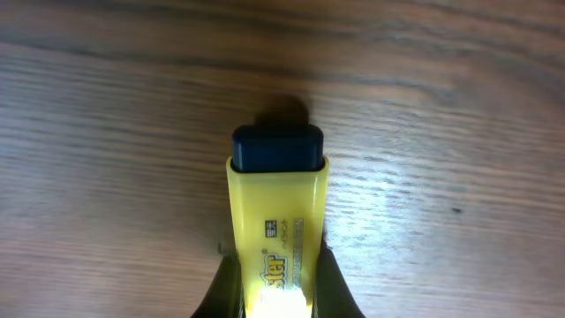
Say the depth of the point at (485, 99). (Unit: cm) 7.7
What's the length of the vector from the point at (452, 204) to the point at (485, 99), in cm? 3.5
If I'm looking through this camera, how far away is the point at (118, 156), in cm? 8.2
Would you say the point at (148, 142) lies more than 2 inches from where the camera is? yep
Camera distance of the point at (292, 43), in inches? 2.7
